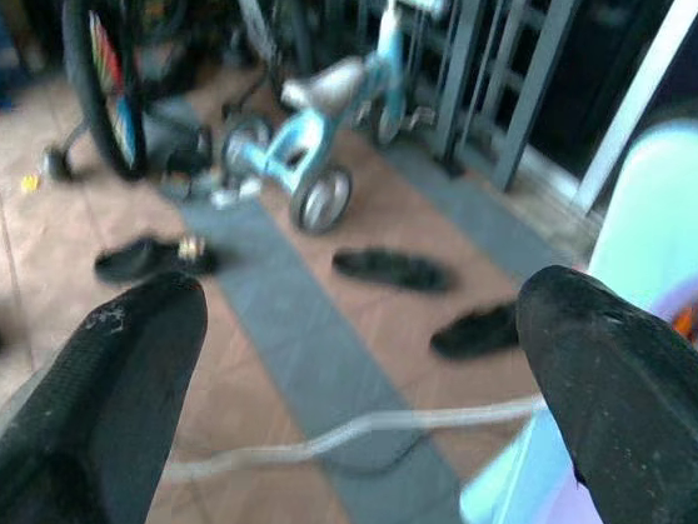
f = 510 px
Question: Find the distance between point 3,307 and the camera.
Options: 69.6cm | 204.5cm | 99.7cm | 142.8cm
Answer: 99.7cm

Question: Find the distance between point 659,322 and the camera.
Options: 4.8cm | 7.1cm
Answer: 7.1cm

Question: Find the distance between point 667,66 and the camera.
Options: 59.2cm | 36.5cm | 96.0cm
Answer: 96.0cm

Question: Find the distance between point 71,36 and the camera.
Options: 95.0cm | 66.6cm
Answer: 95.0cm

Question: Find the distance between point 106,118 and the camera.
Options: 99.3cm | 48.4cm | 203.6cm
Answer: 99.3cm

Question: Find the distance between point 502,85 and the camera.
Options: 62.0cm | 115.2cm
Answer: 115.2cm

